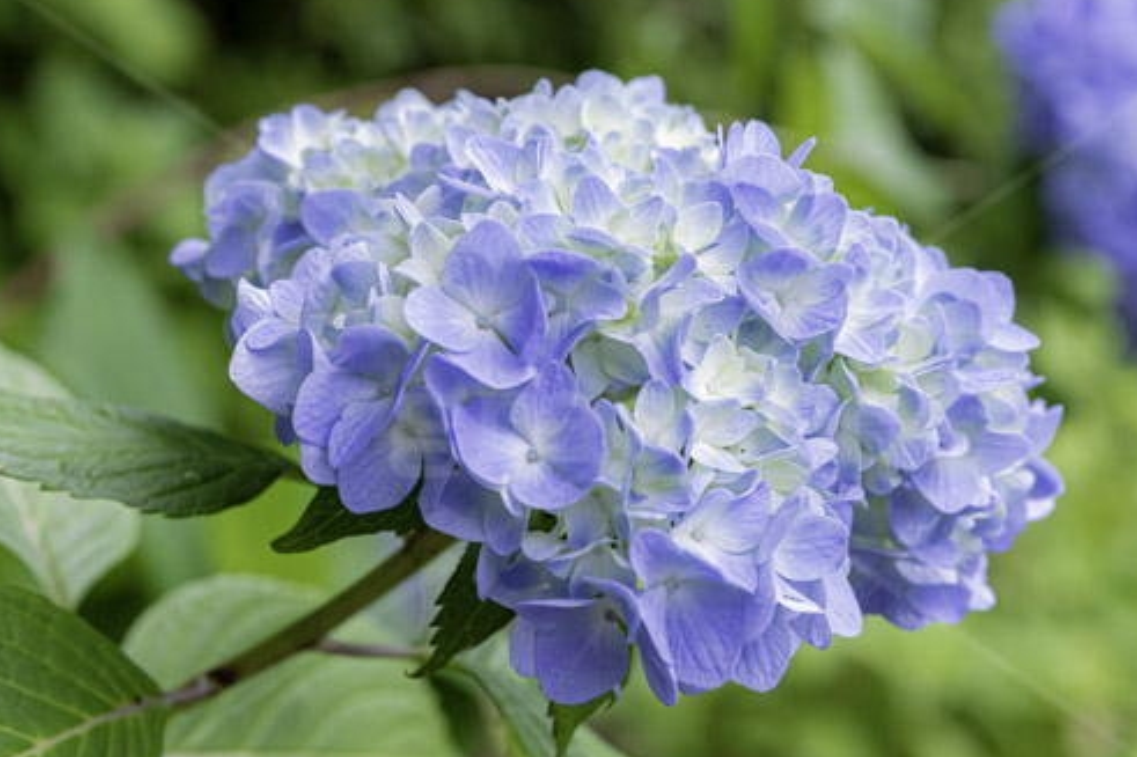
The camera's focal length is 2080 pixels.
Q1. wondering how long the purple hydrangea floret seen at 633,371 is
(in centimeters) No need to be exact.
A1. 15 centimetres

